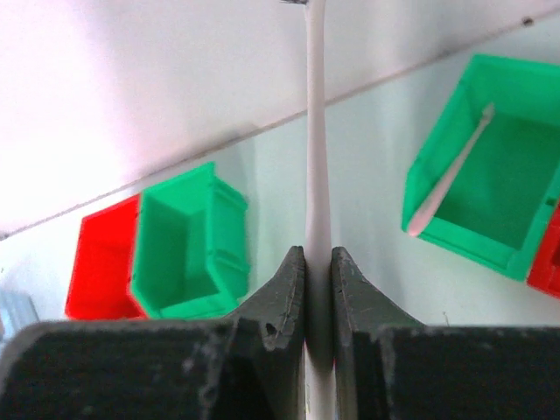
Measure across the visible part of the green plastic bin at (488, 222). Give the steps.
Physical size ≈ 18.3 cm
Edges: (454, 251), (541, 63)
Size in the image = √((541 - 454)² + (251 - 63)²) = 207 px
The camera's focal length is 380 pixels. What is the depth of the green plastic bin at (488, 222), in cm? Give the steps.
Distance = focal length × physical size / size in the image = 380 × 18.3 / 207 = 33.6 cm
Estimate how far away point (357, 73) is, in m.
0.50
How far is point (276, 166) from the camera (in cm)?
52.0
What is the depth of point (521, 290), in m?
0.34
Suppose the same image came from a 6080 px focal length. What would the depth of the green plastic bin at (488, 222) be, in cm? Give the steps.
Distance = focal length × physical size / size in the image = 6080 × 18.3 / 207 = 537.5 cm
